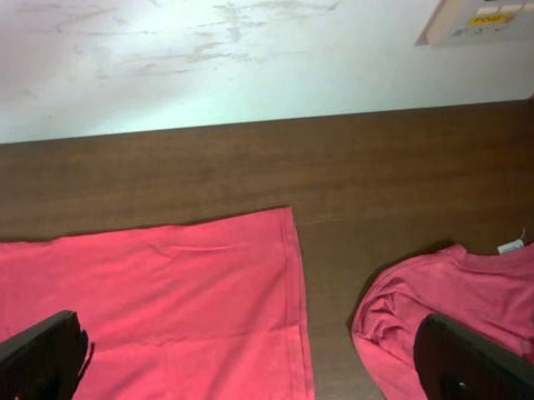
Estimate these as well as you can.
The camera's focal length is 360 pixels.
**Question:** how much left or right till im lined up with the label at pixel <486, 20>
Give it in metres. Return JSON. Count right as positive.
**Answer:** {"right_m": 0.217}

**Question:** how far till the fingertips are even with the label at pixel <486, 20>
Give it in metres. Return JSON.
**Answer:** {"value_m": 0.298}

